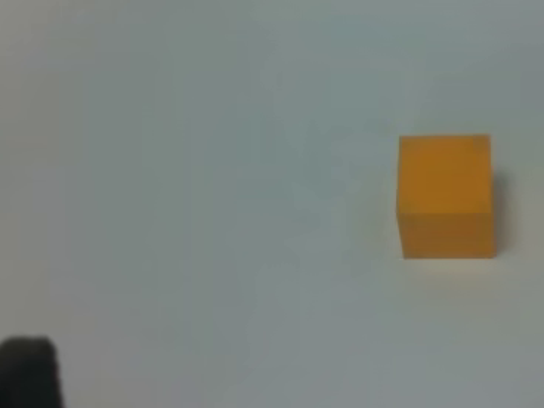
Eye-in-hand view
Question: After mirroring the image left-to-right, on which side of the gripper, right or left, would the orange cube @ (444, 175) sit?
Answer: left

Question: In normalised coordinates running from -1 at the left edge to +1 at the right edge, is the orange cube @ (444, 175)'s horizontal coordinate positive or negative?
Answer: positive

